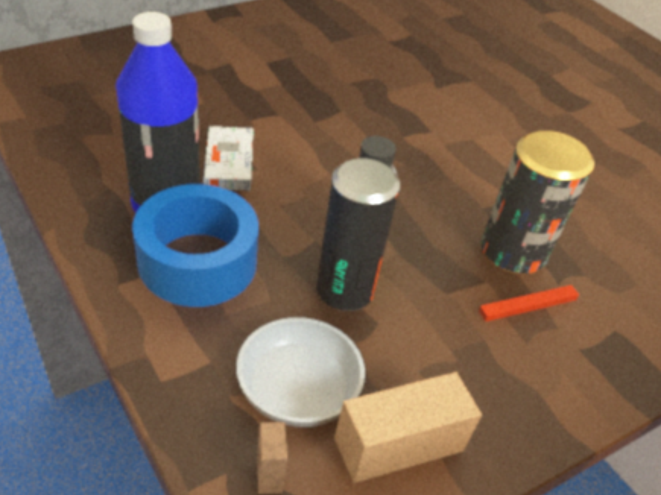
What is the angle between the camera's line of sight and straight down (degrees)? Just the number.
46
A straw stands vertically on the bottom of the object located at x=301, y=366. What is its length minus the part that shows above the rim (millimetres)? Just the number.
19
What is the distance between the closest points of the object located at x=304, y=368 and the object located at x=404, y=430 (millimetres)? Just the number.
8
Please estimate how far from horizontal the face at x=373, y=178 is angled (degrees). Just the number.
0
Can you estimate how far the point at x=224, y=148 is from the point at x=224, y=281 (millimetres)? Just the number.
205
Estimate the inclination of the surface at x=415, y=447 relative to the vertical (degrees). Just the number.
0
